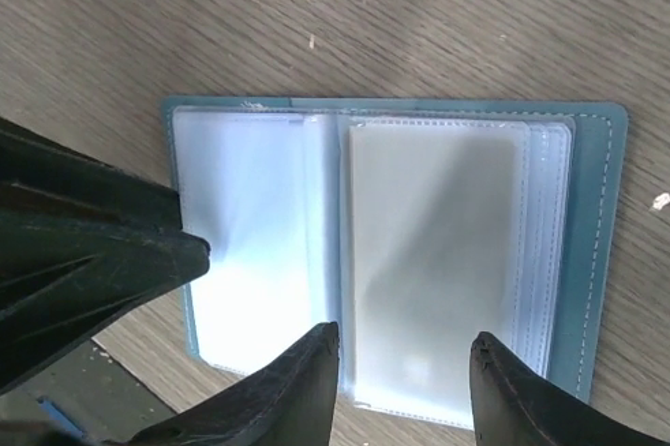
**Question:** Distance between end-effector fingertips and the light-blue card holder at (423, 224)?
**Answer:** approx. 35 millimetres

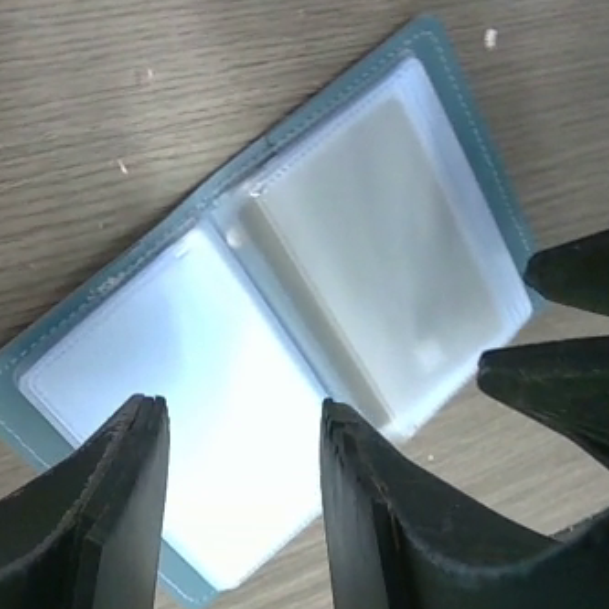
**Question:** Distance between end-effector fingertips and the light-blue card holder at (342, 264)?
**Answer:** approx. 68 millimetres

